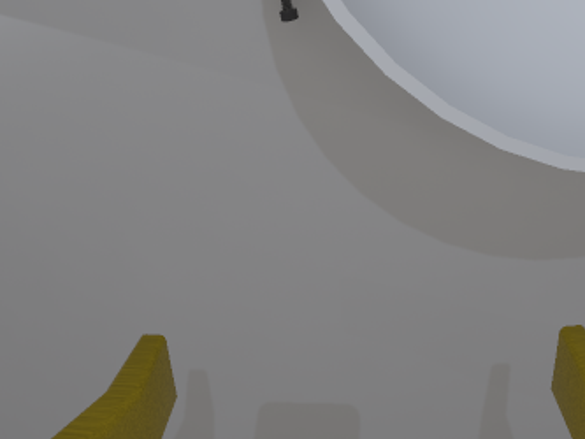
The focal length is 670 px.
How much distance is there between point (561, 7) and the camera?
150 mm

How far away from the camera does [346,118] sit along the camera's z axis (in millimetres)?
180

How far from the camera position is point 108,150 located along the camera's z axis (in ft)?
0.63

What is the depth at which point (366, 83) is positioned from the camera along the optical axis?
0.17 metres
